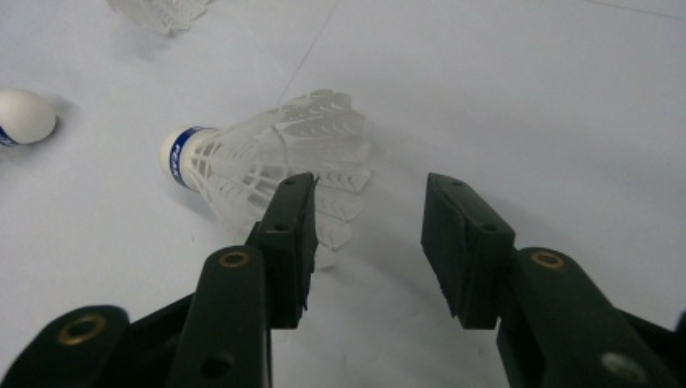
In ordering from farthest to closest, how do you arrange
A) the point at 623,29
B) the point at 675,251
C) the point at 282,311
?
1. the point at 623,29
2. the point at 675,251
3. the point at 282,311

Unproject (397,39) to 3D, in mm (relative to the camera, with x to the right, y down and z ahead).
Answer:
(26, -72, 161)

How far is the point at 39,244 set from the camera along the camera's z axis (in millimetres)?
159

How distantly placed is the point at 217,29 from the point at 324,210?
4.51 inches

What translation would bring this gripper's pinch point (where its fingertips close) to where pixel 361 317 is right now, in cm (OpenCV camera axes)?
(-0.2, 3.6, 1.5)

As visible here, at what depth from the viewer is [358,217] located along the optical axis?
0.455 feet

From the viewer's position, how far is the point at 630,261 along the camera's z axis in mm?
120

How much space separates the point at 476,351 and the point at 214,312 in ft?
0.312

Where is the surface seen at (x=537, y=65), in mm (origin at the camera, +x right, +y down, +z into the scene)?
(83, -55, 147)

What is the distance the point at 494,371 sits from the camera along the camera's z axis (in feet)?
0.379

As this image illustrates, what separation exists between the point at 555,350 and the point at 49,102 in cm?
24.0

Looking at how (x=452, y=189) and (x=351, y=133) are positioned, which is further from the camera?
(x=351, y=133)

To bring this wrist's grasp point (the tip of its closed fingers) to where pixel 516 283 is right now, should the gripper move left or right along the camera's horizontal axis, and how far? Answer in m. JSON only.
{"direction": "right", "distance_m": 0.025}

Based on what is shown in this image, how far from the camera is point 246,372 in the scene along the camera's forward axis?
0.160 feet

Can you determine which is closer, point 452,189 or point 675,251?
point 452,189

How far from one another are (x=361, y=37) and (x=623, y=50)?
11.0 cm

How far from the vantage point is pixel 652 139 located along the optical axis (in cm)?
13.1

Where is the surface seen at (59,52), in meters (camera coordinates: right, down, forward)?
(-0.158, -0.080, 0.195)

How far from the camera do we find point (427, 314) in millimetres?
124

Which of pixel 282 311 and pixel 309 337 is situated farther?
pixel 309 337

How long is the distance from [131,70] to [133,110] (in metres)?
0.025

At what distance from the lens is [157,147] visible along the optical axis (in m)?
0.164

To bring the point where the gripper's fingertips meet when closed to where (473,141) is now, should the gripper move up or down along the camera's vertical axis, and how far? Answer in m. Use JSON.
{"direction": "up", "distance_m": 0.030}

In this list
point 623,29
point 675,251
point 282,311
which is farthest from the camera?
point 623,29

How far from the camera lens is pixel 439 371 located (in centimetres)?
11.8

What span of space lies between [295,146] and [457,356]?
9.5 cm

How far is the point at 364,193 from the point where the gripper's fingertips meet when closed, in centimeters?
3.0
